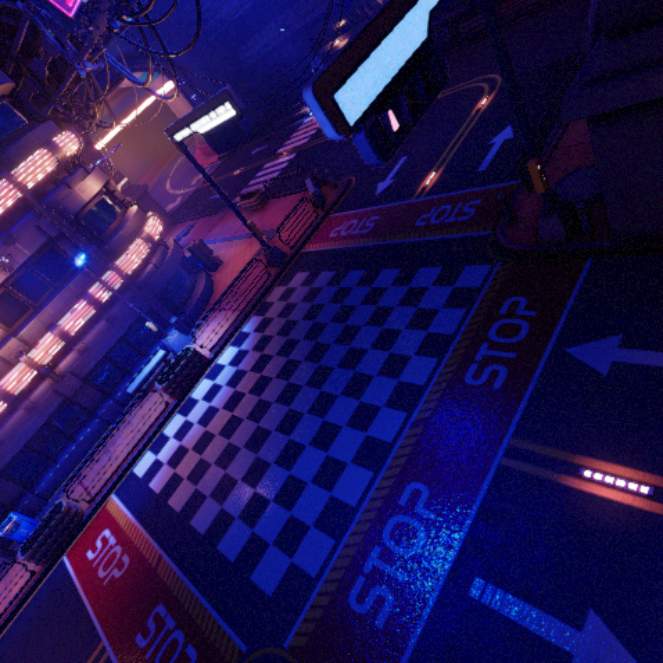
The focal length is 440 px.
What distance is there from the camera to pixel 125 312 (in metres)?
21.6

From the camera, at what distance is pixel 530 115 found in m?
18.3

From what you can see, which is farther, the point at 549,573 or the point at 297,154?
the point at 297,154

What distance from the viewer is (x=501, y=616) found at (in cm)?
714

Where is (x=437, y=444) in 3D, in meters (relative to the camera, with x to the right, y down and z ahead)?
(2.55, 2.73, 10.28)

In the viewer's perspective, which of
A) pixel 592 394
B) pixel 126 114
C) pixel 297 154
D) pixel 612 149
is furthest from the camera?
pixel 126 114

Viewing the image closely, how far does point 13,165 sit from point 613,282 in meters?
21.5

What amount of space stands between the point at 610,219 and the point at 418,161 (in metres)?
12.5

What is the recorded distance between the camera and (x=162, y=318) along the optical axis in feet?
75.1

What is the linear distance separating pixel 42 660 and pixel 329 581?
34.7 feet

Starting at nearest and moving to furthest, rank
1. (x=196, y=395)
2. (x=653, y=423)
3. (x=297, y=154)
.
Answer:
(x=653, y=423), (x=196, y=395), (x=297, y=154)

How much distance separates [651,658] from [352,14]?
4286 cm

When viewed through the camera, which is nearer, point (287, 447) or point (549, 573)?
point (549, 573)

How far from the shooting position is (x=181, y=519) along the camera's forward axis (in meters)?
14.0

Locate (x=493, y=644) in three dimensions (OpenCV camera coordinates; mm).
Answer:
(2729, 5287, 6933)

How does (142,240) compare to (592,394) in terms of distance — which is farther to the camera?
(142,240)

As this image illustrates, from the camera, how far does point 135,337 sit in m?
22.6

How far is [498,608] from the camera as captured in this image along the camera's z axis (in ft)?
23.8

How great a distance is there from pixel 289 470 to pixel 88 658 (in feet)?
25.3

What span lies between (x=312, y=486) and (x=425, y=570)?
4.08m

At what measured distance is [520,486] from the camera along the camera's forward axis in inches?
333

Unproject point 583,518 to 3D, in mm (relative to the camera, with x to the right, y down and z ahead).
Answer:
(4500, 3342, 7437)

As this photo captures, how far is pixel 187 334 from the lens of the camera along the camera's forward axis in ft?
76.4
